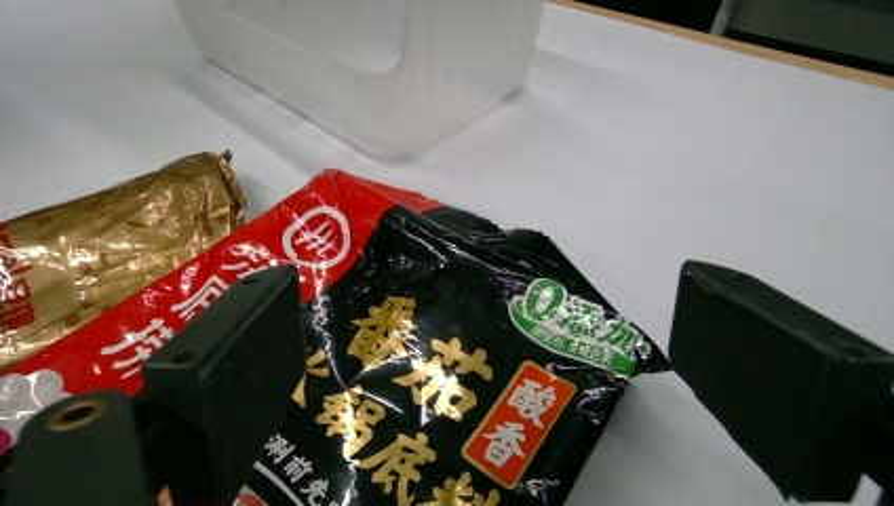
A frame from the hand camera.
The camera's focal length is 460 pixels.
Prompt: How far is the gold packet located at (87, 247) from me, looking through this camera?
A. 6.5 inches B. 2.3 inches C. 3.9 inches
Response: A

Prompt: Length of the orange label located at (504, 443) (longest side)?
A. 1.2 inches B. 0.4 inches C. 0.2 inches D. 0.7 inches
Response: A

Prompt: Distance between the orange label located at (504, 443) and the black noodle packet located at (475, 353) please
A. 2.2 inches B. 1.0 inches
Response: B

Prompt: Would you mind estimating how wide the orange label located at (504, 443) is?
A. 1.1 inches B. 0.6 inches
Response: B

